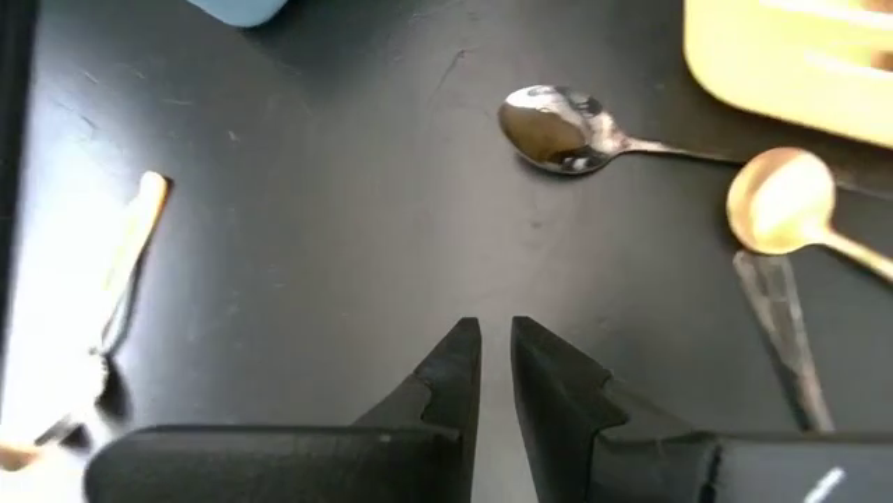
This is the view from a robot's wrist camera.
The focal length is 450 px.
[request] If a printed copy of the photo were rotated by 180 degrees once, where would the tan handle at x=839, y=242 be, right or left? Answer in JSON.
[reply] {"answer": "left"}
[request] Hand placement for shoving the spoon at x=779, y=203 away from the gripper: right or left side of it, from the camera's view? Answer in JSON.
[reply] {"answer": "left"}
